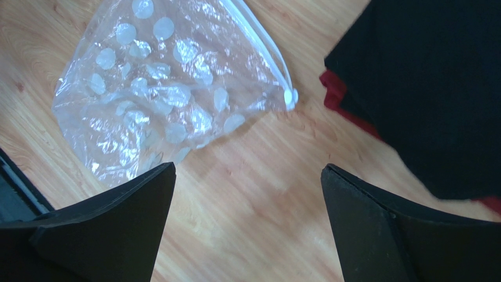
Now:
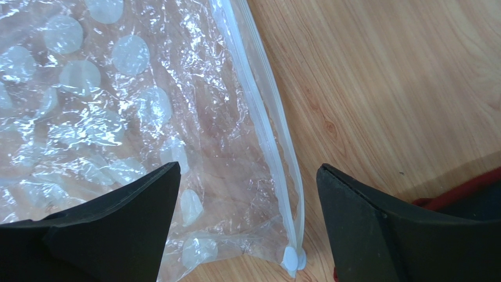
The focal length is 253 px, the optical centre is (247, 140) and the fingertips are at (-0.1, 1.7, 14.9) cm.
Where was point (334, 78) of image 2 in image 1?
out of view
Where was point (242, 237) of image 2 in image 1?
[255, 102]
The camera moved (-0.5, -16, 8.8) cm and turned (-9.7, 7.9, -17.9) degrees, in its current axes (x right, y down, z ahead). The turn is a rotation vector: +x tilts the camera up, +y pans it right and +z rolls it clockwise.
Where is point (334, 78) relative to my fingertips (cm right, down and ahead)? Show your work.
Match in image 1: out of view, so can't triangulate
Estimated depth ≈ 16.4 cm
Right of the camera = (x - centre x) · depth / focal length = (334 - 247) · 16.4 / 253 = 5.6 cm
Down from the camera = (y - centre y) · depth / focal length = (78 - 140) · 16.4 / 253 = -4.0 cm
Offset = (right, down, depth) - fingertips = (5.6, -4.0, 16.4) - (-0.1, 1.7, 14.9) = (5.7, -5.7, 1.5) cm
Would the fingertips close on that exact spot? no
